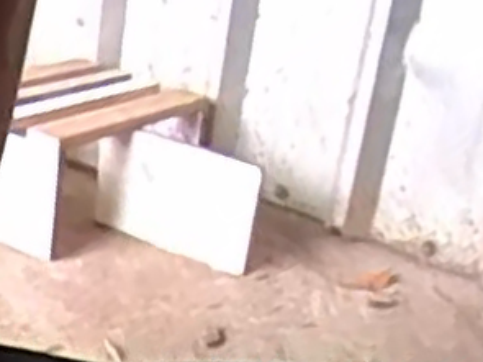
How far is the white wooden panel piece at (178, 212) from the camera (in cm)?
147.5
